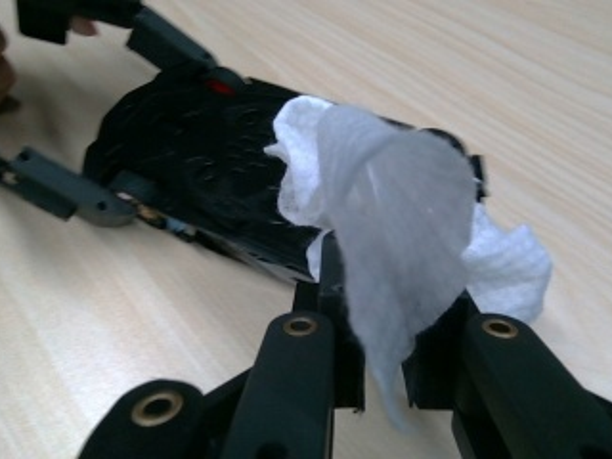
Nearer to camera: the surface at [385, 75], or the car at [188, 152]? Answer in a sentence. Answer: The closer one is the car at [188, 152].
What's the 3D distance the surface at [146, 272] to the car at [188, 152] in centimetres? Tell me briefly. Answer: About 4.9 cm, straight-line.
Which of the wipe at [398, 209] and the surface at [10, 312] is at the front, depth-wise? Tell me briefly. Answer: Should be the wipe at [398, 209].
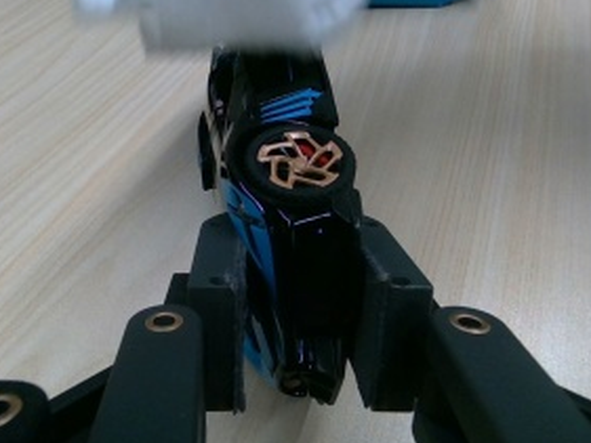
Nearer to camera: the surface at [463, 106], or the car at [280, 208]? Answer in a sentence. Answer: The closer one is the car at [280, 208].
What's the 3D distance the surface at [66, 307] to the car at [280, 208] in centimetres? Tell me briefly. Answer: About 9.4 cm, straight-line.
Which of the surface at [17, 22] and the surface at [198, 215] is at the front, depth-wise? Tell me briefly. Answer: Should be the surface at [198, 215].
